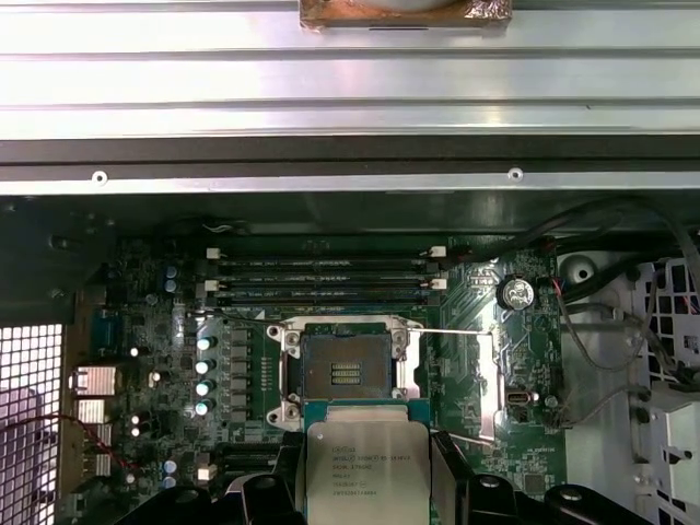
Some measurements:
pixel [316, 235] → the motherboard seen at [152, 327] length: 12.5 cm
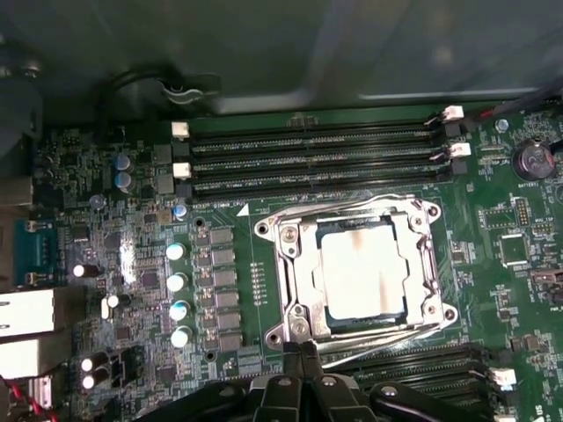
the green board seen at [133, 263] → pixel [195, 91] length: 9.0 cm
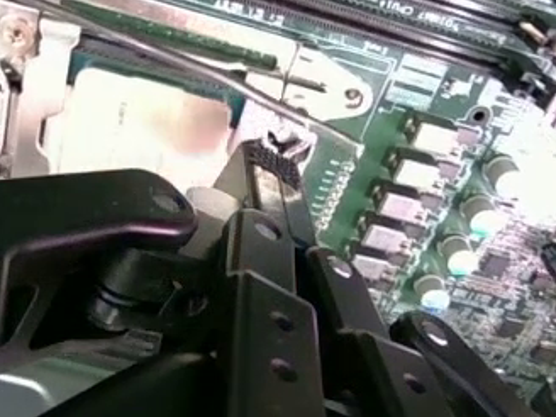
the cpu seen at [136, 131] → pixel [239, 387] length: 10.0 cm
